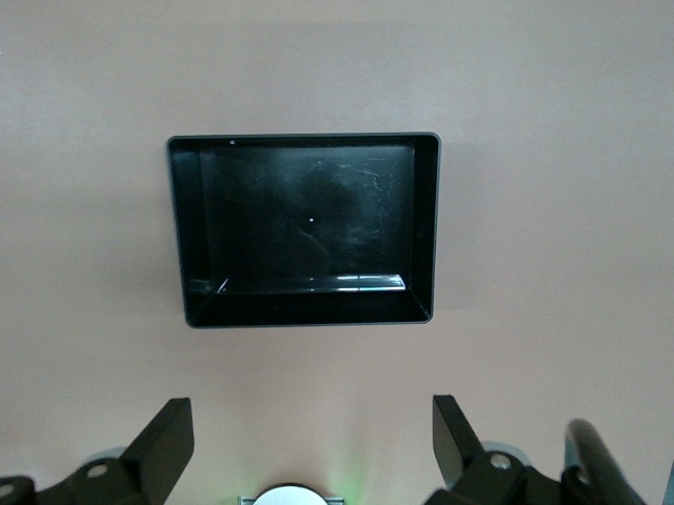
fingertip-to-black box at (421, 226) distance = 42.4 cm
